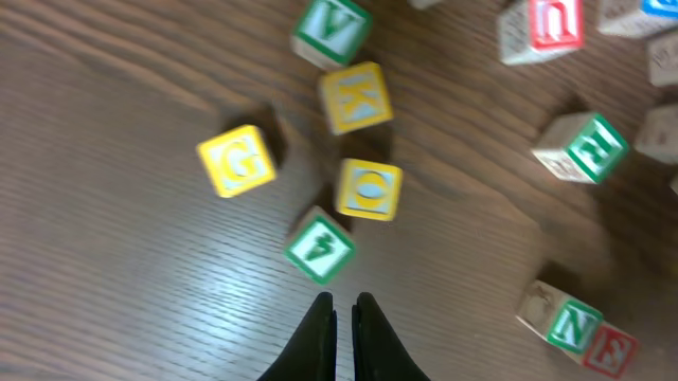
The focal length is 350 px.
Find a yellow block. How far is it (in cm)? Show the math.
Location: (234, 153)
Opposite edges: (208, 173), (266, 148)
Span in the image = √((266 − 208)² + (173 − 148)²) = 63 px
Physical span ≈ 3.2 cm
Distance from the camera = focal length × physical span ÷ span in the image = 350 × 3.2 ÷ 63 = 17.8 cm
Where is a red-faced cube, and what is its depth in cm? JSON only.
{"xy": [540, 22], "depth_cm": 18.5}
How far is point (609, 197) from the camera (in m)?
0.233
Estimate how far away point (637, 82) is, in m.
0.226
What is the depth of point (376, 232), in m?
0.219
